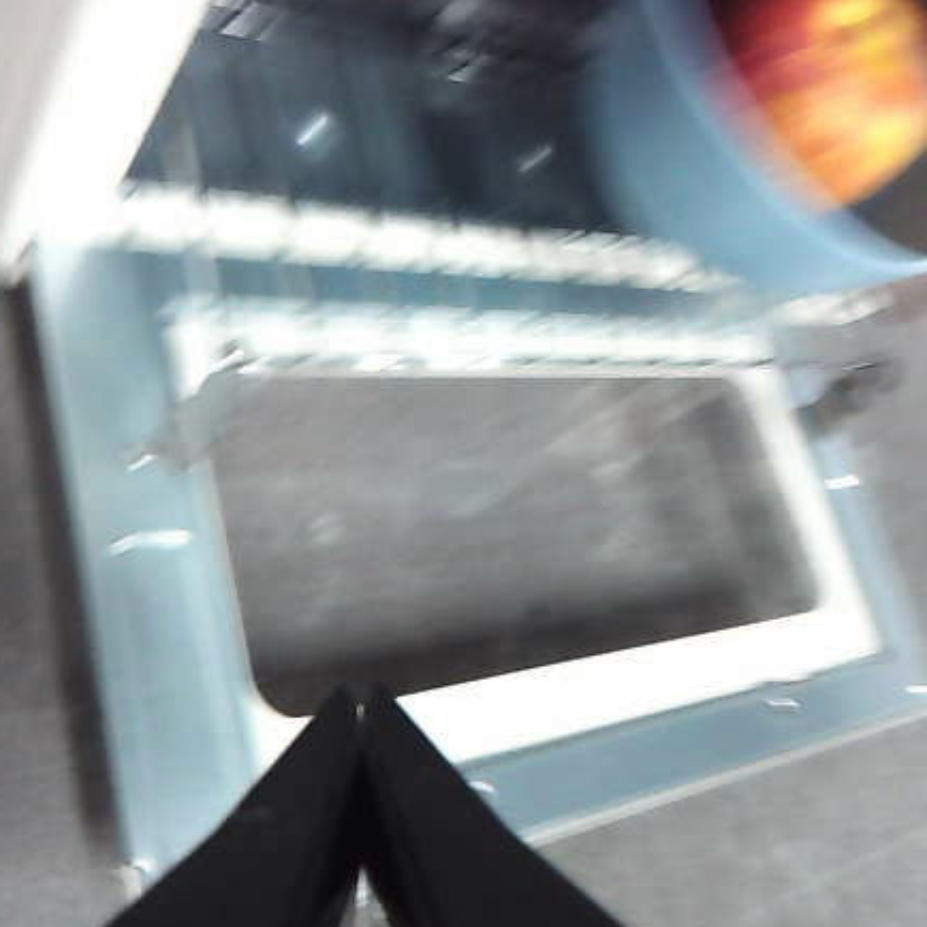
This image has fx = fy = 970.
Is the bowl seen at (686, 176) right of the gripper or left of it? Answer in a sentence.
=> That's right.
Going 74 mm along the direction the fingers point: short of the bowl seen at (686, 176) still? Reply YES or NO.
=> YES
